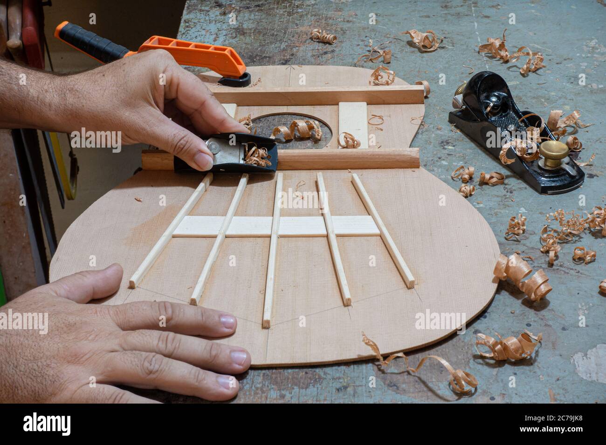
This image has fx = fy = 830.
Depth reading at the black rubber grip? Roughly is fine. Spell it out.
Answer: Eight hundred ninety-nine millimetres
Looking at this photo, is the curled wood shaving at x=455, y=374 or the light colored spruce wood at x=303, y=255 farther from where the picture was taken?
Answer: The light colored spruce wood
Tell me the distance from the camera to the spot at pixel x=481, y=267. Roughly is fine. Spell it out.
Answer: Six hundred eighty-two millimetres
Let me know the depth of the spot at pixel x=497, y=283. Roughly is fine. Spell it out.
Answer: Six hundred sixty-nine millimetres
closer to camera: the spot at pixel x=501, y=2 or the spot at pixel x=605, y=212?
Answer: The spot at pixel x=605, y=212
distance from the curled wood shaving at x=455, y=374 to the spot at pixel x=497, y=283? Roughly is fine. Spell it out.
Answer: Ninety-nine millimetres
How far off is the black rubber grip at x=92, y=43 from the light colored spruce wood at x=303, y=255? Roughly is fine. Spell it out.
Answer: Three hundred seventy-seven millimetres
